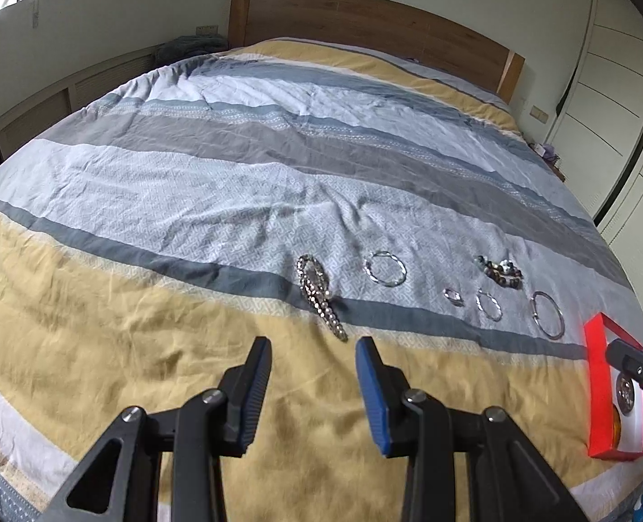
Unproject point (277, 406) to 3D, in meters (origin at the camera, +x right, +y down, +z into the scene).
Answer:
(-0.028, 0.092, 0.157)

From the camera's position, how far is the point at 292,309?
0.213 metres

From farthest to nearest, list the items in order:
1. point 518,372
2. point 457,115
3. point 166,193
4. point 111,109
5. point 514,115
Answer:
point 514,115 > point 457,115 > point 111,109 > point 166,193 > point 518,372

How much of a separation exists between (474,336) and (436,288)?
0.060m

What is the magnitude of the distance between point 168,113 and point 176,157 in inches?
9.23

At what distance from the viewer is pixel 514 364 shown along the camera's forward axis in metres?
0.213

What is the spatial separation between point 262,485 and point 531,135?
2374 mm

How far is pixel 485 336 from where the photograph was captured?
0.752 ft

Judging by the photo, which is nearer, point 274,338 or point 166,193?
point 274,338

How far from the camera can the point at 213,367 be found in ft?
0.548

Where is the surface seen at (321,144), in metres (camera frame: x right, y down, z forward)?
(0.001, -0.190, 0.424)

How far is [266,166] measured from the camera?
342 mm

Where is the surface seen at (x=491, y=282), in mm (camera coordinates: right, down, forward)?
(200, 23, 283)

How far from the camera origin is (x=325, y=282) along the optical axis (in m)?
0.236

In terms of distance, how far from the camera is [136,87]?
0.553 meters

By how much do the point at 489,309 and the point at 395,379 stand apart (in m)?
0.228

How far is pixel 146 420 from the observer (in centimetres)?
6.0

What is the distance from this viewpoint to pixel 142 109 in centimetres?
46.1

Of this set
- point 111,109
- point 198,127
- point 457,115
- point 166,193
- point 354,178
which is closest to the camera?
point 166,193

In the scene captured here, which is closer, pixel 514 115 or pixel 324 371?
pixel 324 371

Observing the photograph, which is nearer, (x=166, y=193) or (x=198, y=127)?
(x=166, y=193)

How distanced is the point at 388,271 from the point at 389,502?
7.79 inches

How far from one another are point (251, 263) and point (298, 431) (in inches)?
5.59
